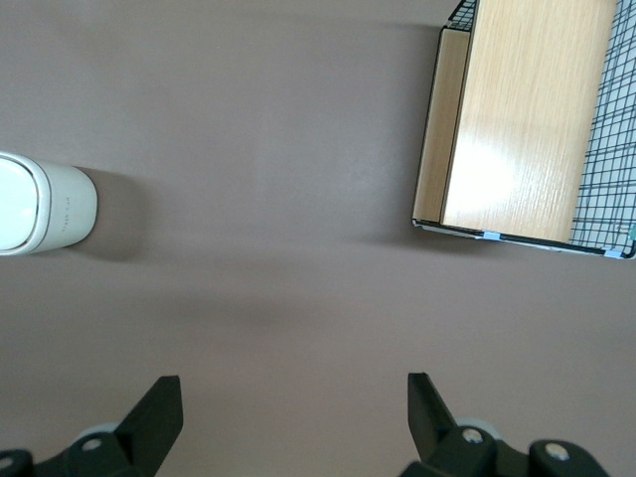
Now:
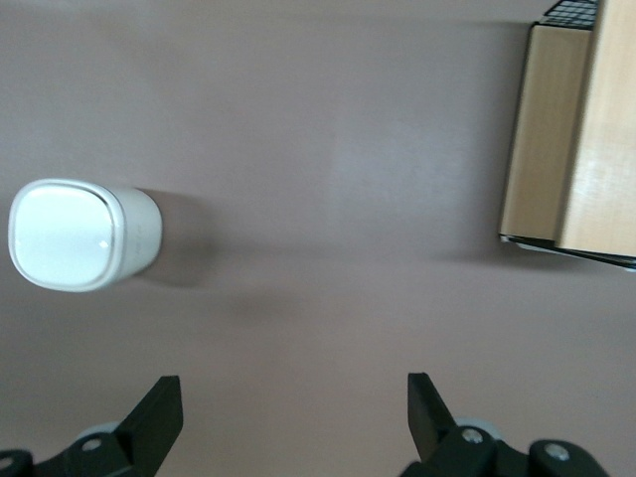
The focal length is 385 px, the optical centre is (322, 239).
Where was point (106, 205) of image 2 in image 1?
[31, 175]
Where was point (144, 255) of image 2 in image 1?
[74, 228]
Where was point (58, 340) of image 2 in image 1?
out of view
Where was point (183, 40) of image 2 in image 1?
[121, 29]
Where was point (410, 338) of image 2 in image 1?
[330, 314]
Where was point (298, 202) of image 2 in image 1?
[226, 184]
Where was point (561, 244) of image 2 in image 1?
[444, 221]
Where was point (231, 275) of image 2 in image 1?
[162, 251]
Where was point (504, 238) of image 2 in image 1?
[414, 221]
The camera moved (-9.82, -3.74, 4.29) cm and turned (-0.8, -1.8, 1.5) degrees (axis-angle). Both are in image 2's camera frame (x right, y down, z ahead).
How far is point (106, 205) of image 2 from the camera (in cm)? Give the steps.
Match in image 1: (31, 175)
Lens distortion: small
Without the rotation = (31, 175) rotated by (0.8, 1.8, -1.5) degrees = (47, 178)
Parallax in x = 47 − 106 = -59 px
Pixels from centre = 47 − 322 = -275 px
Depth = (focal length × move right − pixels from centre × move ahead) ÷ parallax = (385 × (-9.82) − (-275) × 4.29) ÷ (-59) = (-3780.7 − (-1179.75)) ÷ (-59) = -2600.95 ÷ (-59) = 44.1 cm
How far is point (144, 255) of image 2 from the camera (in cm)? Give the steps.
Match in image 1: (74, 228)
Lens distortion: small
Without the rotation = (74, 228) rotated by (0.8, 1.8, -1.5) degrees = (90, 229)
Parallax in x = 90 − 144 = -54 px
Pixels from centre = 90 − 322 = -232 px
Depth = (focal length × move right − pixels from centre × move ahead) ÷ parallax = (385 × (-9.82) − (-232) × 4.29) ÷ (-54) = (-3780.7 − (-995.28)) ÷ (-54) = -2785.42 ÷ (-54) = 51.6 cm
